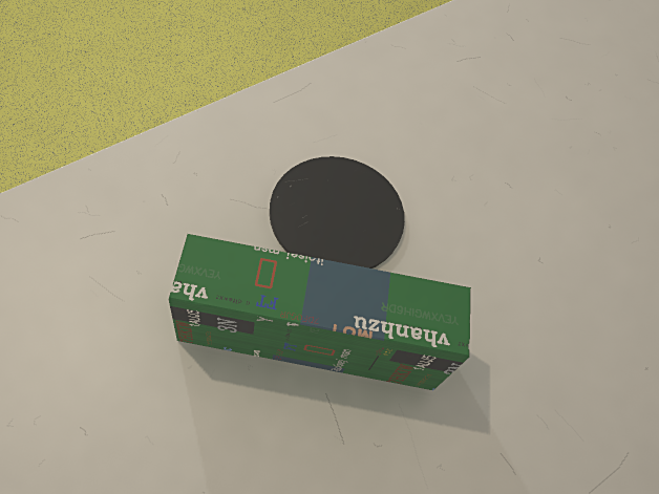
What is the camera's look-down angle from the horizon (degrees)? 60
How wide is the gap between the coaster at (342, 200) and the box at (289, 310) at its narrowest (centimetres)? 2.4
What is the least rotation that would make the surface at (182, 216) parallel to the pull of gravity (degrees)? 90
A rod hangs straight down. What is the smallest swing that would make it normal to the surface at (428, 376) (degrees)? 90
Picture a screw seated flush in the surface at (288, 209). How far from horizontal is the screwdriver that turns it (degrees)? 90
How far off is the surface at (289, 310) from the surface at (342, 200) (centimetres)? 13.2
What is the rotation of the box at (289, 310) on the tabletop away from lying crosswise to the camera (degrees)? 8
